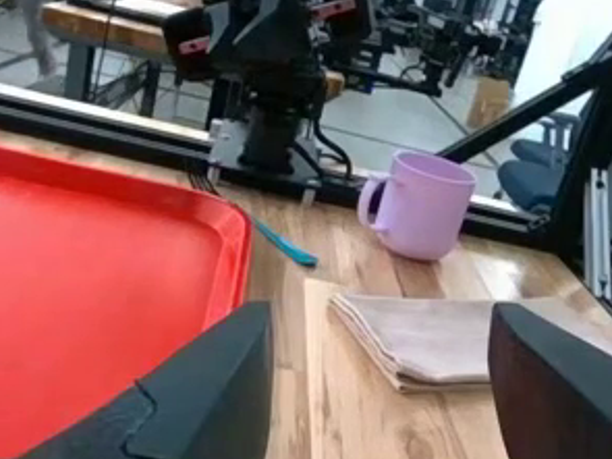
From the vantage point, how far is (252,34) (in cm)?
52.5

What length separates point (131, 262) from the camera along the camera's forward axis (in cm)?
51.7

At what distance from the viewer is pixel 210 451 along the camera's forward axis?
0.07 meters

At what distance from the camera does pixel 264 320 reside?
0.10 m

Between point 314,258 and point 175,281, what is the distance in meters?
0.14

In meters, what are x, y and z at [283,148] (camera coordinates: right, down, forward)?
(-0.025, -0.089, 0.745)

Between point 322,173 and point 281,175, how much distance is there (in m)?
0.06

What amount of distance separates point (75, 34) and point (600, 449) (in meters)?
1.73

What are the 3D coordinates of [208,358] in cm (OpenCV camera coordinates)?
(-1.2, 1.6, 8.5)

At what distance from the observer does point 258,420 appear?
0.09 meters

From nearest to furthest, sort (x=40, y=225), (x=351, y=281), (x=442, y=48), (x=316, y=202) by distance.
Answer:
(x=40, y=225), (x=351, y=281), (x=316, y=202), (x=442, y=48)

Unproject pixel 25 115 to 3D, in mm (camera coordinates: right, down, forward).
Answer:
(-305, -124, 741)

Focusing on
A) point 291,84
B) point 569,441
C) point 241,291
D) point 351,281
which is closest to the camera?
point 569,441

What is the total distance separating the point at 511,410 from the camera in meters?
0.09

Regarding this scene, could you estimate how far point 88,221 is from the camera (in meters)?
0.56

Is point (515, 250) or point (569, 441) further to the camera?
point (515, 250)

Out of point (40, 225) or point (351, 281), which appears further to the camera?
point (351, 281)

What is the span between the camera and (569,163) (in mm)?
764

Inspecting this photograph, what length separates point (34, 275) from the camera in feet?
1.54

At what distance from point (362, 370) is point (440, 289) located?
18.5 cm

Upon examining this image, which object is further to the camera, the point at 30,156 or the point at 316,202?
the point at 316,202

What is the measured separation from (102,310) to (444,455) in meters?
0.23

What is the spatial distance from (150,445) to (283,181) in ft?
2.23
